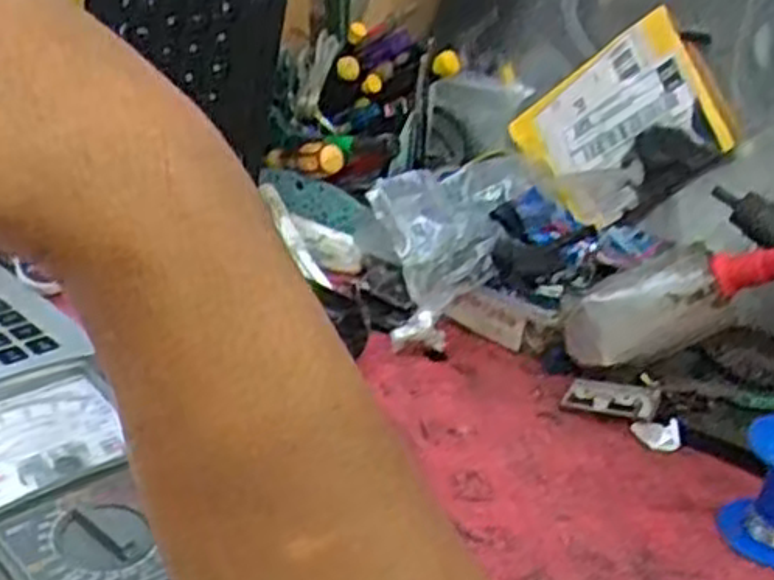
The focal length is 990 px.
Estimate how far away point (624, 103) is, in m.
0.681
